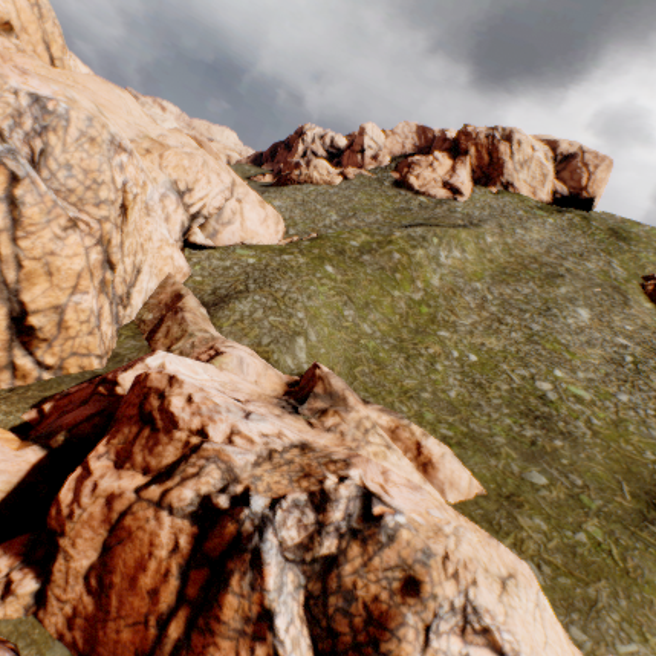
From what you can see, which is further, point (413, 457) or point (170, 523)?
point (413, 457)

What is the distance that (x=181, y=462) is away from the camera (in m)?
15.8

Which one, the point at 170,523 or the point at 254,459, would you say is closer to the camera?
the point at 170,523

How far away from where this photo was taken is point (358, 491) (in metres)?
14.9

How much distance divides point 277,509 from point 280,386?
15549 mm

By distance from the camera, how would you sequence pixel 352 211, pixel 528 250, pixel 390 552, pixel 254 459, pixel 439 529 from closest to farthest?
pixel 390 552 < pixel 439 529 < pixel 254 459 < pixel 528 250 < pixel 352 211

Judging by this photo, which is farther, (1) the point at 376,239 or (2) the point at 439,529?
(1) the point at 376,239

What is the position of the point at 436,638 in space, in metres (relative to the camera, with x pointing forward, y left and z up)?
(12.60, -2.63, -7.77)

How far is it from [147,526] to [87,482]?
312cm

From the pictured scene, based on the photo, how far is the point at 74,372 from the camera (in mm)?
26573

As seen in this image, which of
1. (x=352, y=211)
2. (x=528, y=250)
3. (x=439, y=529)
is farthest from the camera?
(x=352, y=211)

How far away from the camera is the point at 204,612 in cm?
1267

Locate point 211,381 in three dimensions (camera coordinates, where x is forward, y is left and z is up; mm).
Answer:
(25155, 6205, -2807)

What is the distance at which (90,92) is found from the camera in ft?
126

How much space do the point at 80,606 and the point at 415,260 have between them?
44.6 metres

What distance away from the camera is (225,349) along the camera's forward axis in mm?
28921

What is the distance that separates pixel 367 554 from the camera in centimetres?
1389

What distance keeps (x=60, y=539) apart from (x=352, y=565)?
921 cm

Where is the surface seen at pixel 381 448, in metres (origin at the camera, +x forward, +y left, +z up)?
(25.01, -2.54, -6.07)

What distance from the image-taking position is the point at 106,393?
21.2 m

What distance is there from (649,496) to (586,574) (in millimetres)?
9842

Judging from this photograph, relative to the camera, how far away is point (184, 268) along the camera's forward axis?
38.6 metres

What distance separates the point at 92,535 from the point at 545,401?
3361 cm
